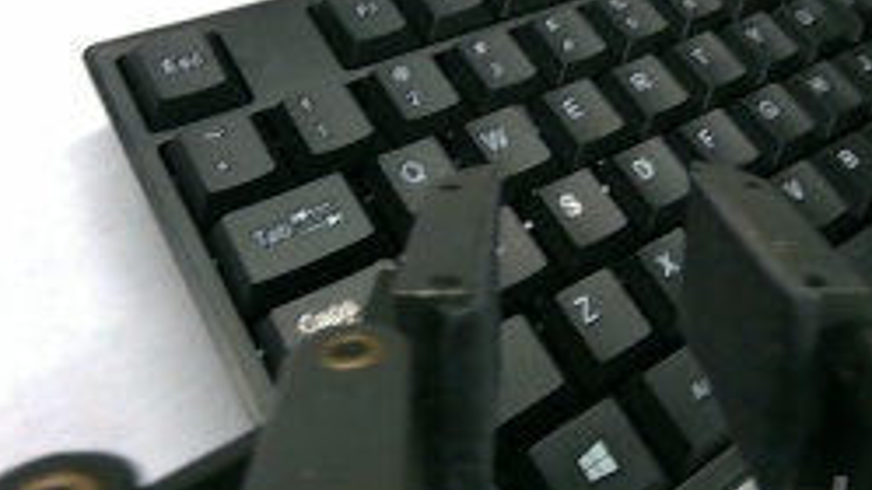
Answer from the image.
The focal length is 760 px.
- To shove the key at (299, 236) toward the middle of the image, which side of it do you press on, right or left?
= left
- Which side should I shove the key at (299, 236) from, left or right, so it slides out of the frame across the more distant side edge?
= left
